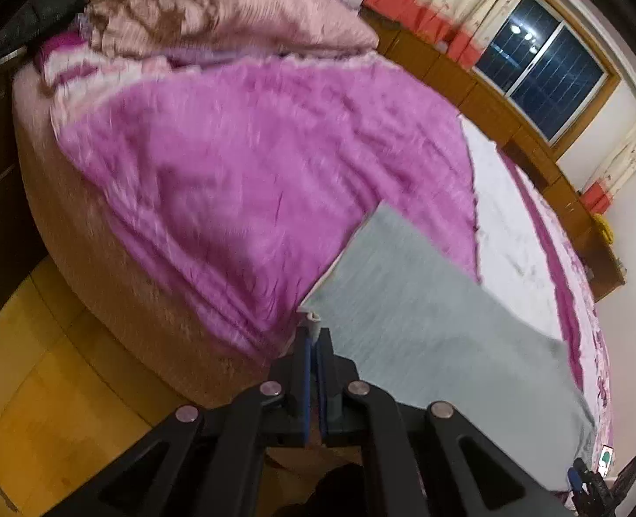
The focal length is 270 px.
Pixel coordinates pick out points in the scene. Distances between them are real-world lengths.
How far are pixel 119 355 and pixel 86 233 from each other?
1.388ft

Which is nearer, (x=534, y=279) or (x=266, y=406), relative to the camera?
(x=266, y=406)

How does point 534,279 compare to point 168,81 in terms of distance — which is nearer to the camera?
point 168,81

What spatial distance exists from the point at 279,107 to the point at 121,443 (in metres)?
0.65

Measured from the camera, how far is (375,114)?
395 mm

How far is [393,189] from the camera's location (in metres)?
0.26

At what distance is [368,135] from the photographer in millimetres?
315

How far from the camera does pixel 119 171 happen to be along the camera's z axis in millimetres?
136

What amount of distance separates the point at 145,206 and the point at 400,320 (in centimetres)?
17.3

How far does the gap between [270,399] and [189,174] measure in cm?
13.3

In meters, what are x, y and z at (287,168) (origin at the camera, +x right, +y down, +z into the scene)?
(-0.023, -0.069, 0.196)

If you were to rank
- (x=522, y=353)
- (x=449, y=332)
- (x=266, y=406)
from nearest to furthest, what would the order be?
1. (x=266, y=406)
2. (x=449, y=332)
3. (x=522, y=353)

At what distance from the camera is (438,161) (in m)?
0.42

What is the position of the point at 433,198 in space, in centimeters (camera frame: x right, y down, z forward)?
(14.4, -7.5, 30.6)

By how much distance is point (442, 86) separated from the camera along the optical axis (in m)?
1.75

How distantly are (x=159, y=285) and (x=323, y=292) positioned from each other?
0.10 metres

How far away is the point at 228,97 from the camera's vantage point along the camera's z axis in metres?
0.20

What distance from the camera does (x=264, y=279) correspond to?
0.14 m

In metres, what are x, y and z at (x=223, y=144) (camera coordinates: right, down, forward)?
(-0.066, -0.081, 0.169)

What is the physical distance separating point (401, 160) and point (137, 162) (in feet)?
0.89

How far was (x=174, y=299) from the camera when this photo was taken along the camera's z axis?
0.14 m

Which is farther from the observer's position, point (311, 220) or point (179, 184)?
point (311, 220)

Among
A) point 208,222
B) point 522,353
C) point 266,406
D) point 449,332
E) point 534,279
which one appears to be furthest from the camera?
point 534,279
